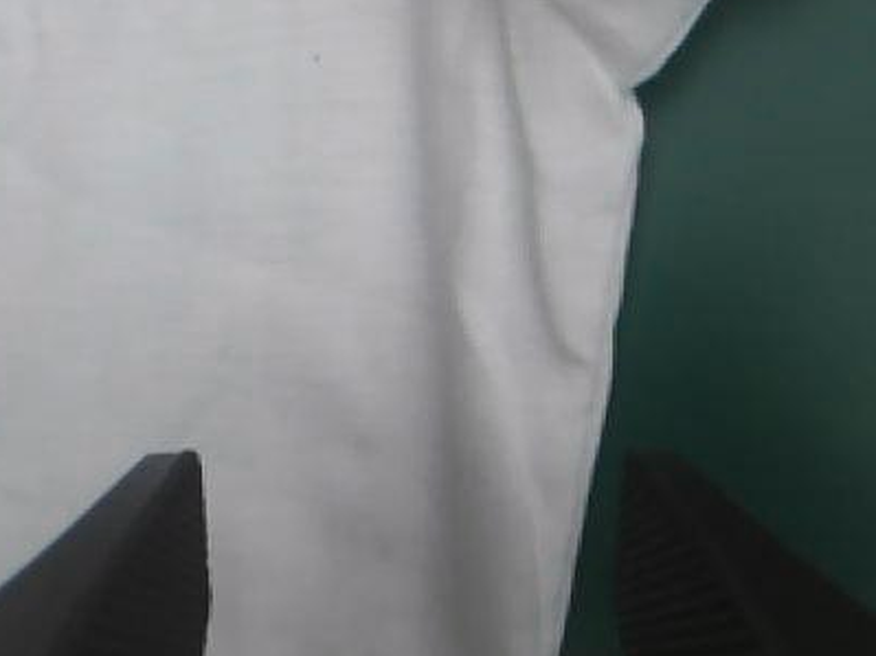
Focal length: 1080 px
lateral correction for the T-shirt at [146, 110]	left
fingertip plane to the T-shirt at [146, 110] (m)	0.085
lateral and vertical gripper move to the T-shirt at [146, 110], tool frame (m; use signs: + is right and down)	-0.045, -0.027
